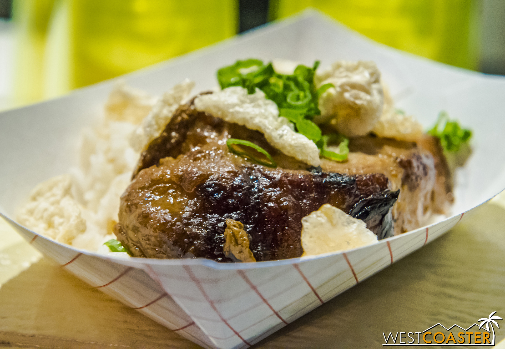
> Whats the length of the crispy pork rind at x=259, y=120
approximately 0.033 m
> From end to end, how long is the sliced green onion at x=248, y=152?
approximately 0.013 m
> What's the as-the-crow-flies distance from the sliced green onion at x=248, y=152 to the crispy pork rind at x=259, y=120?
approximately 0.008 m
